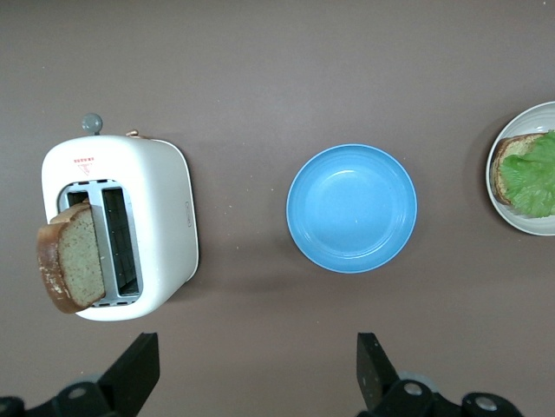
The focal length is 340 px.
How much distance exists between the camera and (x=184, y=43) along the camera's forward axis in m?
0.512

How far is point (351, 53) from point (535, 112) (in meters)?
0.289

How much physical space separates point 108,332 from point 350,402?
1.444 ft

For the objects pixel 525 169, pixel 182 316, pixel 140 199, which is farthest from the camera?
pixel 182 316

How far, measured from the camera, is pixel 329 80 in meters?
0.512

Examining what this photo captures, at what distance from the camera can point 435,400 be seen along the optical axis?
0.099m

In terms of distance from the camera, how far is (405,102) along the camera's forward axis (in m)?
0.513

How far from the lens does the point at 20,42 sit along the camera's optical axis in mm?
520

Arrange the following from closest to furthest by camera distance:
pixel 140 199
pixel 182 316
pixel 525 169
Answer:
pixel 140 199 → pixel 525 169 → pixel 182 316

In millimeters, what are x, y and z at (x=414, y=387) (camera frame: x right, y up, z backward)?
(42, -54, -103)

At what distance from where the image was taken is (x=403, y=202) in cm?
51.9

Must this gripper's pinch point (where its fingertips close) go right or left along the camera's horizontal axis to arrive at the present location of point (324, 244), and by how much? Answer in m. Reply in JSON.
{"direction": "right", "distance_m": 0.081}

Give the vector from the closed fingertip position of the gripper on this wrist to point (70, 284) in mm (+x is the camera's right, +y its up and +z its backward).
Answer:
(-202, -11, -173)

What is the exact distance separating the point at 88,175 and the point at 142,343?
30.8cm

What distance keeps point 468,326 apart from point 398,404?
1.822 feet

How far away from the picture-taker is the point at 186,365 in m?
0.585

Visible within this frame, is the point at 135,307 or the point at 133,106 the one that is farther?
the point at 133,106

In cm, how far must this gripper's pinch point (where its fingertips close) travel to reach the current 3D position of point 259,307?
41.4

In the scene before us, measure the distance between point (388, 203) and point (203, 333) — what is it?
14.87 inches

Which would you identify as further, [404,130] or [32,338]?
[32,338]

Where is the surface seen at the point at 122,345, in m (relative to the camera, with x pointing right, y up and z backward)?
(-0.276, -0.233, -0.585)

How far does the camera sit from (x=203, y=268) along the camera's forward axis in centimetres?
56.0

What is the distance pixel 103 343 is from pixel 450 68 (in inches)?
28.66

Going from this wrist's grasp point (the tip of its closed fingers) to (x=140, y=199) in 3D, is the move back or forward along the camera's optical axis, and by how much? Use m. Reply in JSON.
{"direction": "forward", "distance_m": 0.219}

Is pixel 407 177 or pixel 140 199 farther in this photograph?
pixel 407 177

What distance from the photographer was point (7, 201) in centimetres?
55.7

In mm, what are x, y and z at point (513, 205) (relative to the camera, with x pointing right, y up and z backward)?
(356, 10, -508)
